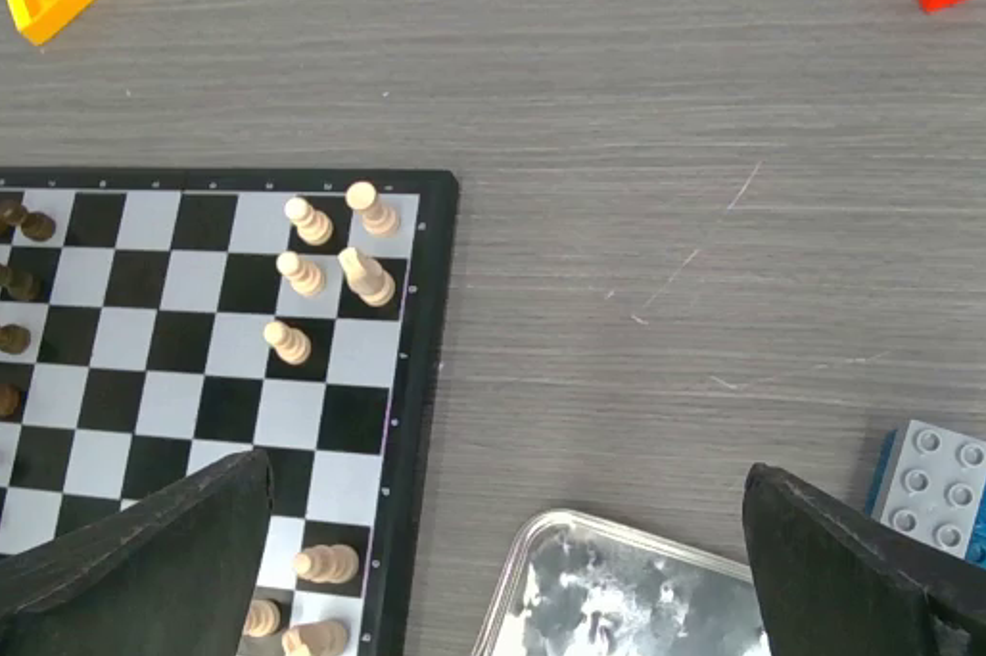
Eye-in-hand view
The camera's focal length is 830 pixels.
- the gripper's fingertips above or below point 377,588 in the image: above
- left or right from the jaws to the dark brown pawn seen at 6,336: left
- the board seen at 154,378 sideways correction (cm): left 18
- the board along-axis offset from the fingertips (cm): 18
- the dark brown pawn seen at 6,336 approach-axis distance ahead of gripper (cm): 20
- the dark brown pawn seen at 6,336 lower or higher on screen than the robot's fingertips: higher
